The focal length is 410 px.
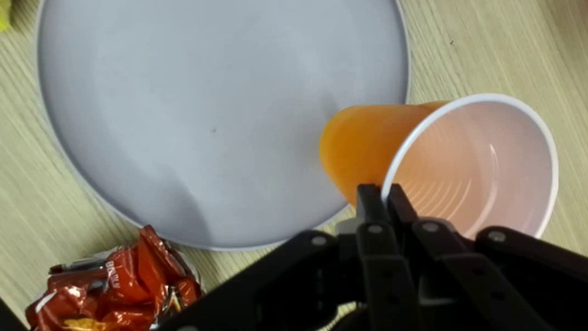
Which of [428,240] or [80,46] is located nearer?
[428,240]

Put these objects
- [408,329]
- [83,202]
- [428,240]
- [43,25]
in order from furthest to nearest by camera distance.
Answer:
1. [83,202]
2. [43,25]
3. [428,240]
4. [408,329]

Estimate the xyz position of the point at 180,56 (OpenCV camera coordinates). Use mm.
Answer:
(-83, -80, 301)

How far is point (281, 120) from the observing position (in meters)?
0.318

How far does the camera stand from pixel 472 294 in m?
0.089

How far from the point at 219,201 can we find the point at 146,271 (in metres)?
0.076

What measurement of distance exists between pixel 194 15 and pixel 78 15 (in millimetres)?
78

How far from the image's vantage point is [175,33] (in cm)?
29.8

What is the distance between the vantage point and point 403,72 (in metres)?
0.322

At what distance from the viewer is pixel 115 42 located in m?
0.294

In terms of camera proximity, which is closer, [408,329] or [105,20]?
[408,329]

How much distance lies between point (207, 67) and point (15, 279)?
0.744 feet

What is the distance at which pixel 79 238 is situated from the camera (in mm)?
325

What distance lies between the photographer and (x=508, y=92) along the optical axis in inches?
13.44

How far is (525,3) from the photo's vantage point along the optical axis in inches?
12.86

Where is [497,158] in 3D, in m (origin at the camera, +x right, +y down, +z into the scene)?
(0.100, -0.004, 0.196)

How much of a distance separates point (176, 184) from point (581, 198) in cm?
36.3

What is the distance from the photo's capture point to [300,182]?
32.8 centimetres

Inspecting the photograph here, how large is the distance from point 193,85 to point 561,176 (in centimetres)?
33.2

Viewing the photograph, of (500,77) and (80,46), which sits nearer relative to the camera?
(80,46)

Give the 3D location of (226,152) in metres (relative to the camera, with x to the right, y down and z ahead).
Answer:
(-0.052, -0.010, 0.317)

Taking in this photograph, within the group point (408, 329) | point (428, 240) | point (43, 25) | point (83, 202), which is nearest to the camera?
point (408, 329)

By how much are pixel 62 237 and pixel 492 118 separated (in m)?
0.317
